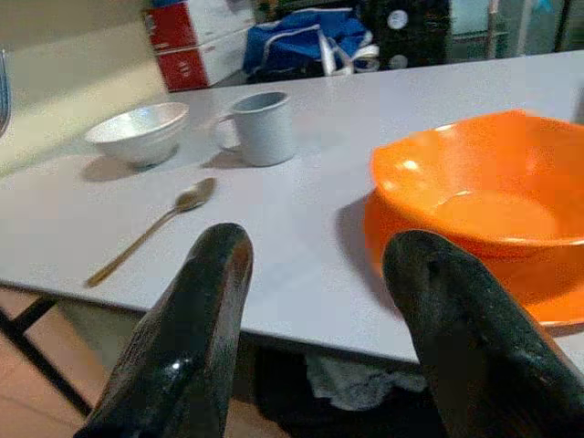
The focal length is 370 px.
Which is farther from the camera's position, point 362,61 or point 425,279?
point 362,61

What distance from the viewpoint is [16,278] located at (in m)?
0.371

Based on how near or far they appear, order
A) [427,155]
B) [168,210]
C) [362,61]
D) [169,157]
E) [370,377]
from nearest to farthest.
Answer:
[427,155] → [168,210] → [169,157] → [370,377] → [362,61]

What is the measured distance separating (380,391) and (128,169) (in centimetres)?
59.4

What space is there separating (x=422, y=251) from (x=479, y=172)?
0.284 m

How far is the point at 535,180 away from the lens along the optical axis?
30.3 centimetres

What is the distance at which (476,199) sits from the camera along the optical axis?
0.321m

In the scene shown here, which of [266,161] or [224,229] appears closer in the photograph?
[224,229]

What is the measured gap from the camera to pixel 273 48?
863 millimetres

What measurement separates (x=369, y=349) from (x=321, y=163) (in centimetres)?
26.5

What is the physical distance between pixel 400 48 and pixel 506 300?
41.36 inches

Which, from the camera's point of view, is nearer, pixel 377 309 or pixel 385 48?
pixel 377 309

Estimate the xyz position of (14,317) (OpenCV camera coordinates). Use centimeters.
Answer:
(-48.2, 17.6, 63.7)

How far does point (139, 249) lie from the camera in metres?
0.371

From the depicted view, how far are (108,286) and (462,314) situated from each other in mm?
334

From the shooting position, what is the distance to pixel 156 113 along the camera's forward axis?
23.79 inches

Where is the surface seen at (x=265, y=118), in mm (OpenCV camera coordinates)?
(-32, -116, 438)

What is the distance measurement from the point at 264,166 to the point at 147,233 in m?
0.165

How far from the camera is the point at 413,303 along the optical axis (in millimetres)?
85

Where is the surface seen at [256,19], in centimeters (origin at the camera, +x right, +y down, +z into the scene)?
(-10.8, -59.6, 111.7)

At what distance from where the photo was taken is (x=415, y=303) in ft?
0.276

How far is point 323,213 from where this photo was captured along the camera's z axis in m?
0.359

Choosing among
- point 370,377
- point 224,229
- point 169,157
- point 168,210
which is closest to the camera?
point 224,229
